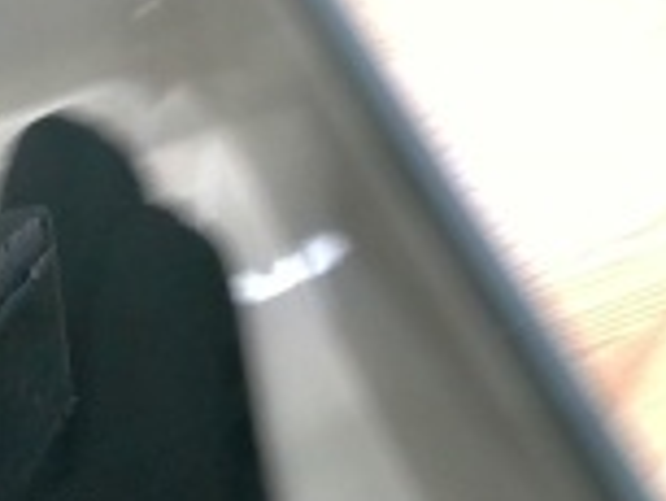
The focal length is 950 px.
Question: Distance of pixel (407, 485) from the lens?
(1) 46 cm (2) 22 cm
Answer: 2

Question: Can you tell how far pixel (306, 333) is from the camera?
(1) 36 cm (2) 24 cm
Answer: 2

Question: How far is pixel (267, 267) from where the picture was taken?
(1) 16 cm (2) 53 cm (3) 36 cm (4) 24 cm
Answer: 4

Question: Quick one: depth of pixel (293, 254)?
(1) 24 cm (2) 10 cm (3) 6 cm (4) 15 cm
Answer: 1

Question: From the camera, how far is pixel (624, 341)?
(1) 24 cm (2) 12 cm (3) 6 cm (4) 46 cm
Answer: 1

